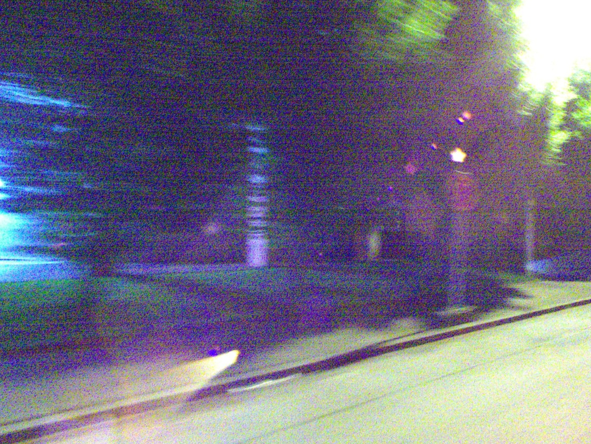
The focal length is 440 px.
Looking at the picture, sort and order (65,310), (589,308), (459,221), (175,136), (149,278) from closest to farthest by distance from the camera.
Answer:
(175,136) < (65,310) < (589,308) < (149,278) < (459,221)

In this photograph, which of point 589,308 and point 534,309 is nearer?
point 534,309

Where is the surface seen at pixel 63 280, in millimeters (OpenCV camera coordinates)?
(-4911, 1207, 9981)

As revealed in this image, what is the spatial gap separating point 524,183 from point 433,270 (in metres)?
3.60

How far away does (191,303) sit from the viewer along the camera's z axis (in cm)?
824

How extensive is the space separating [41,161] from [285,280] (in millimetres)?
5961

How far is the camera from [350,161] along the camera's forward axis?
318 inches

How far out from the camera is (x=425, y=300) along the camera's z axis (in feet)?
30.7

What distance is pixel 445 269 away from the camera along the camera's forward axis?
1380 centimetres

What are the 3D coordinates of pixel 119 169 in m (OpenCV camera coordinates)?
(-2.38, -0.68, 6.36)

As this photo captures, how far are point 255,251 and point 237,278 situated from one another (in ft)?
10.0

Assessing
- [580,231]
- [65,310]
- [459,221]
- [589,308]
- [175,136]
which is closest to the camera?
[175,136]

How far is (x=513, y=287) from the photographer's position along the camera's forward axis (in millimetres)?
11304

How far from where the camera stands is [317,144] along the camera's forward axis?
25.7 ft

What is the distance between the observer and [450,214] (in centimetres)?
1152

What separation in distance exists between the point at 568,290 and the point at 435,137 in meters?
5.20

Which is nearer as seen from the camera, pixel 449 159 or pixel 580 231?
pixel 449 159

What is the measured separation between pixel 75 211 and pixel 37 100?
55.1 inches

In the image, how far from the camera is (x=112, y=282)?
9.91m

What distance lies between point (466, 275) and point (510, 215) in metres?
2.11

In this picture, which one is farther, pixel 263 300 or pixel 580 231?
pixel 580 231

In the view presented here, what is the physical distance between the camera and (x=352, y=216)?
30.8 feet

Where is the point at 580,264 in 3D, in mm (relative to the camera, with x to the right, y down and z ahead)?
(11638, 1649, 17067)
